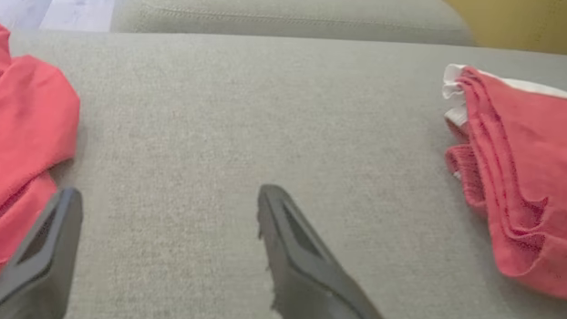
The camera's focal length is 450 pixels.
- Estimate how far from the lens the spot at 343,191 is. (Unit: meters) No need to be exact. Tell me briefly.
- The spot at 343,191 lies at roughly 0.28 meters from the camera.
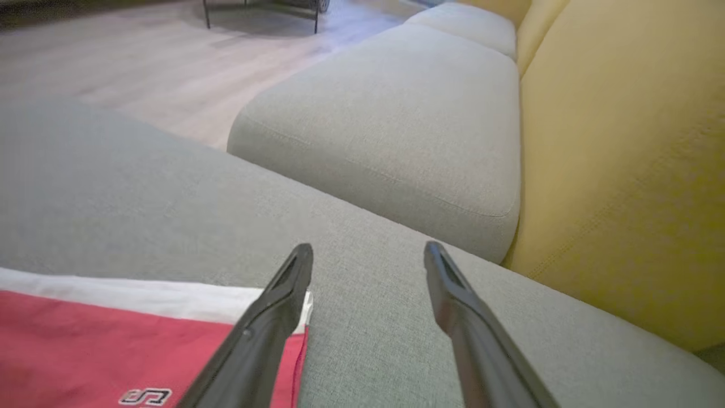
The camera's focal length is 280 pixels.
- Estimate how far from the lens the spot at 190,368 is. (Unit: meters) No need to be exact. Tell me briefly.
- The spot at 190,368 lies at roughly 0.19 meters from the camera.
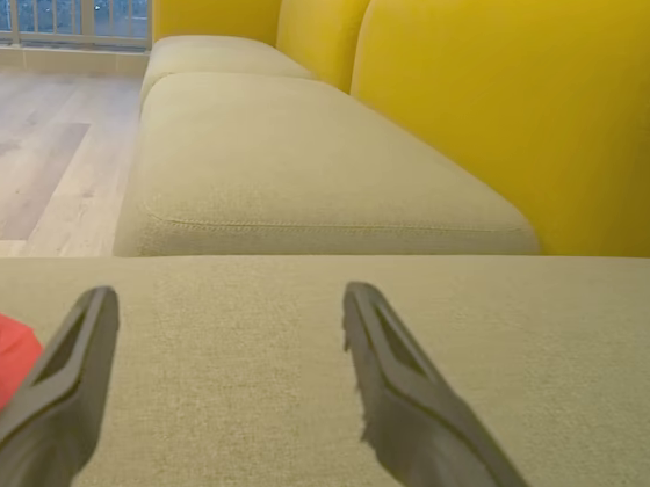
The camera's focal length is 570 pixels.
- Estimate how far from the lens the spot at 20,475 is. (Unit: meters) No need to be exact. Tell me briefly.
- The spot at 20,475 lies at roughly 0.06 meters from the camera.
